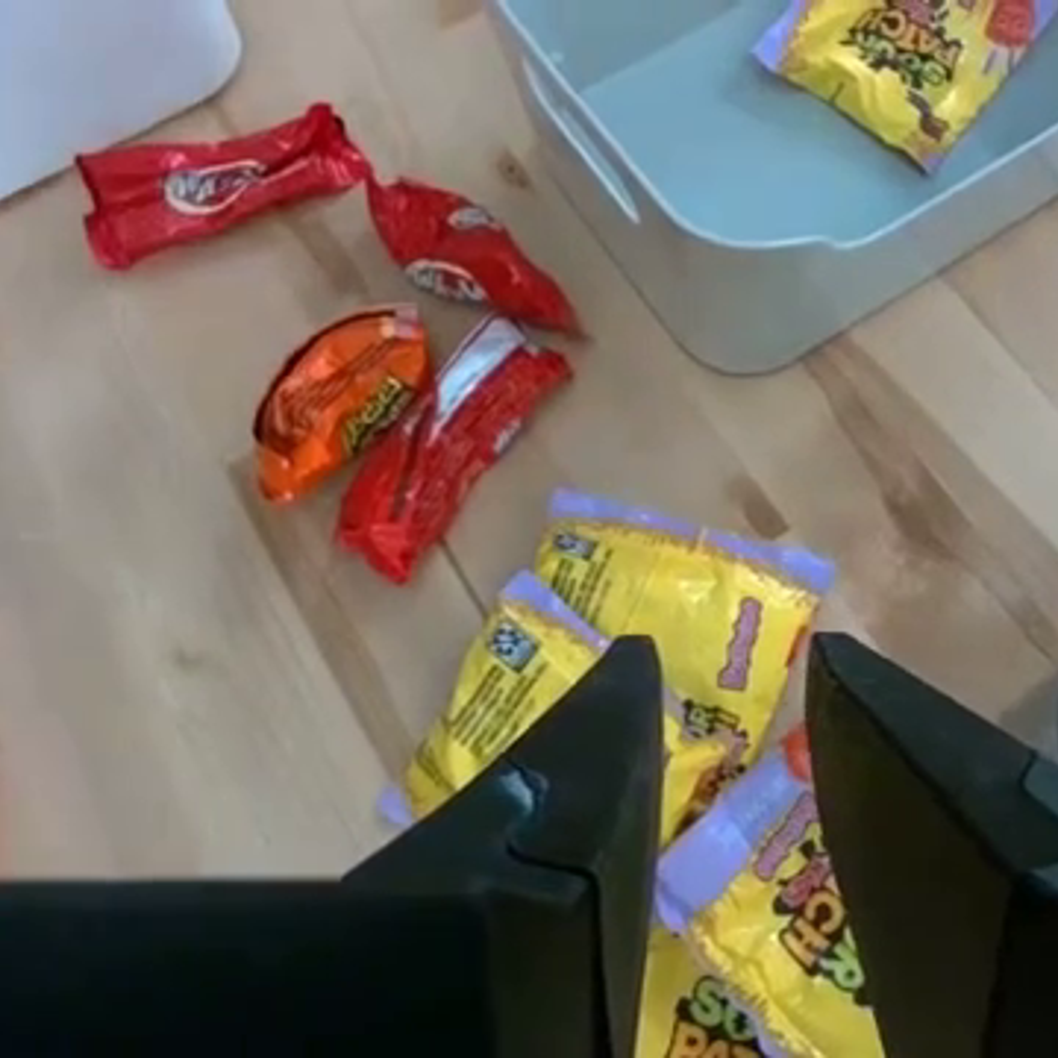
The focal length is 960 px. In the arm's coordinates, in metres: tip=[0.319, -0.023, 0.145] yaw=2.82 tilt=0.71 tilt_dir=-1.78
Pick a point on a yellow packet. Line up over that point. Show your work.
Yellow packet: at (909, 60)
Going straight down, the gripper lands at: (760, 785)
Gap right in the picture ~ 0.055 m
Gap up in the picture ~ 0.228 m
Picture right, in the arm's axes = (cos(yaw), sin(yaw)) = (cos(2.82), sin(2.82)) = (-0.949, 0.316)
Picture up, in the arm's axes = (-sin(yaw), cos(yaw)) = (-0.316, -0.949)
Move = gap right * picture right + gap up * picture up = 0.055 * (-0.949, 0.316) + 0.228 * (-0.316, -0.949) = (-0.124, -0.199) m
Target = tip + move = (0.319, -0.023) + (-0.124, -0.199) = (0.195, -0.222) m
Length of the move = sqrt((-0.124)**2 + (-0.199)**2) = 0.234 m
Lined up before the move (within 0.02 m)? 0.234 >= 0.02, so no
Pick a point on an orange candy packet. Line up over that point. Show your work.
Orange candy packet: at (348, 383)
Going straight down, the gripper lands at: (760, 785)
Gap right in the picture ~ -0.114 m
Gap up in the picture ~ 0.109 m
Picture right, in the arm's axes = (cos(yaw), sin(yaw)) = (cos(2.82), sin(2.82)) = (-0.949, 0.316)
Picture up, in the arm's axes = (-sin(yaw), cos(yaw)) = (-0.316, -0.949)
Move = gap right * picture right + gap up * picture up = -0.114 * (-0.949, 0.316) + 0.109 * (-0.316, -0.949) = (0.074, -0.139) m
Target = tip + move = (0.319, -0.023) + (0.074, -0.139) = (0.393, -0.162) m
Length of the move = sqrt(0.074**2 + (-0.139)**2) = 0.157 m
Lined up before the move (within 0.02 m)? 0.157 >= 0.02, so no
